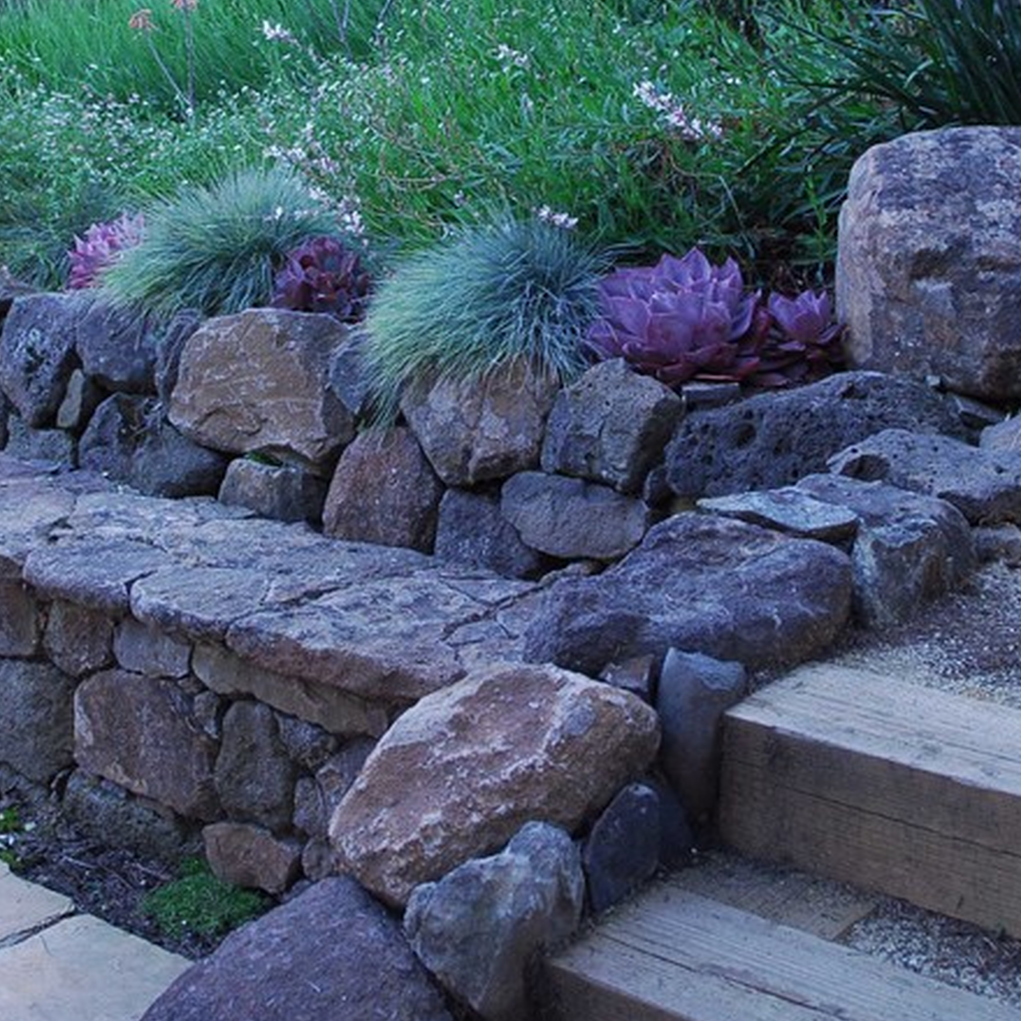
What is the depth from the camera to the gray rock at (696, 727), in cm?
217.6
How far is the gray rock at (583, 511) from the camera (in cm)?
316.0
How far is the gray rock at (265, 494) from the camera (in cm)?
361.5
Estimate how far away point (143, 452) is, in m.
3.922
